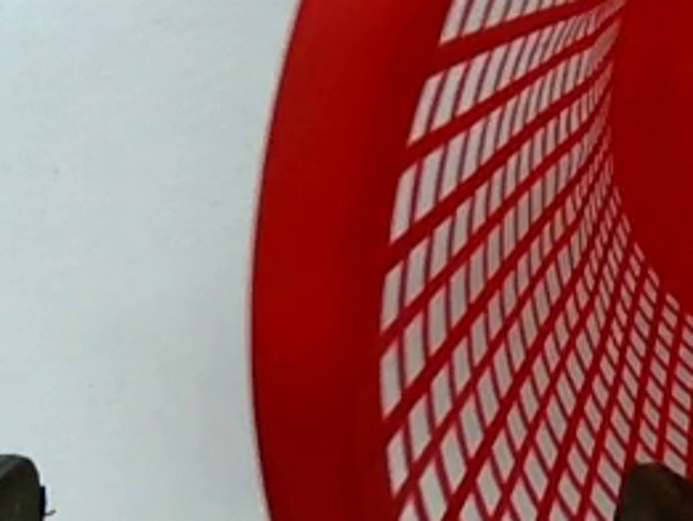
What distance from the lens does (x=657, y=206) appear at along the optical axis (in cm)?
30.9

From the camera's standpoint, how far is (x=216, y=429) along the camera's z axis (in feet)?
1.25

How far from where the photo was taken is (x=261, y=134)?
338 mm

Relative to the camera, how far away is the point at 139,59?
0.34 metres

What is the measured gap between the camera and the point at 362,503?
0.13 metres

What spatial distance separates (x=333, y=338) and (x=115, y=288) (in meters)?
0.26

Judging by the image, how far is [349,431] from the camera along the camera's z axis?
0.412 feet

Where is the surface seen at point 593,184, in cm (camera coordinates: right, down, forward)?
(6.6, -2.0, 28.2)

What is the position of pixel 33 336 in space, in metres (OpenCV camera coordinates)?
(-0.116, 0.028, 0.386)

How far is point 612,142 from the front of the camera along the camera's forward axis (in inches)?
11.91

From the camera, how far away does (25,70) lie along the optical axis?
0.35 meters

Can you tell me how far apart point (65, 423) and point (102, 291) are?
6.1cm

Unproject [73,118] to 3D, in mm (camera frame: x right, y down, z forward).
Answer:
(-90, -46, 351)

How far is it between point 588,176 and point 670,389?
6.1 cm

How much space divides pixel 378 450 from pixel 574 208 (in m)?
0.15

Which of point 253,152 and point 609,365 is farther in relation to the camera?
point 253,152

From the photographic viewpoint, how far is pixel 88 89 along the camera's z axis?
34.6cm

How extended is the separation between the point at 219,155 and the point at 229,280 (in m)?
0.04

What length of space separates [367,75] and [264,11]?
22.1cm
